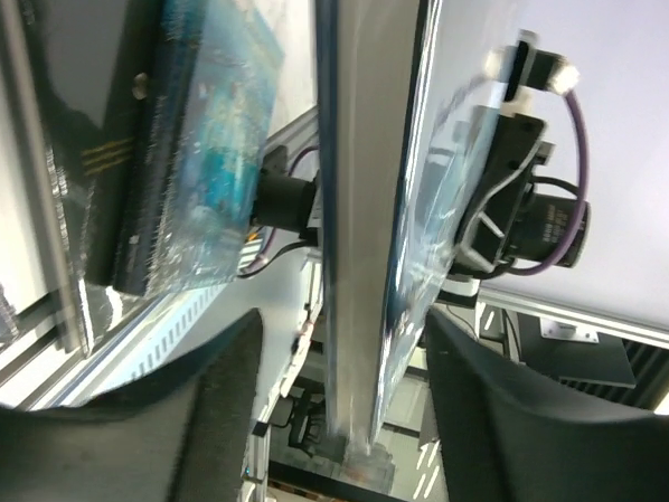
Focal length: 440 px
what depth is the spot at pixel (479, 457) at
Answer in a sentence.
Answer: Its depth is about 8.2 cm.
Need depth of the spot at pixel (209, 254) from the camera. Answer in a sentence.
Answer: I'd estimate 34.2 cm.
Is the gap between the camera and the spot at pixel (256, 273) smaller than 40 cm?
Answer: No
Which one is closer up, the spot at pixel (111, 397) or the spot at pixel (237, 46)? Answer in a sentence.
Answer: The spot at pixel (111, 397) is closer to the camera.
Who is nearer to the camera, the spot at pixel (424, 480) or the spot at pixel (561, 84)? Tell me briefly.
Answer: The spot at pixel (561, 84), I think.
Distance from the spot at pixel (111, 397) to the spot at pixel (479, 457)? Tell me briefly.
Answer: Somewhere around 6.9 cm.
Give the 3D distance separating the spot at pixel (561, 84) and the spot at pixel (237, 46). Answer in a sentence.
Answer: The distance is about 22.2 cm.
